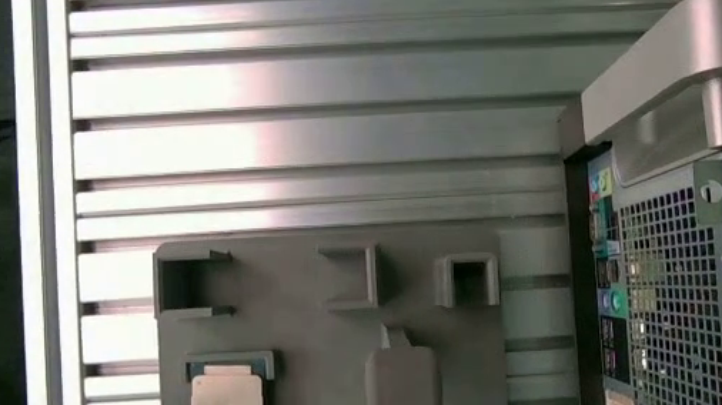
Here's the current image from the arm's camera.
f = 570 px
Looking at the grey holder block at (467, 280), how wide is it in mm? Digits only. 36
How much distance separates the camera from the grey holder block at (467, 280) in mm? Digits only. 349
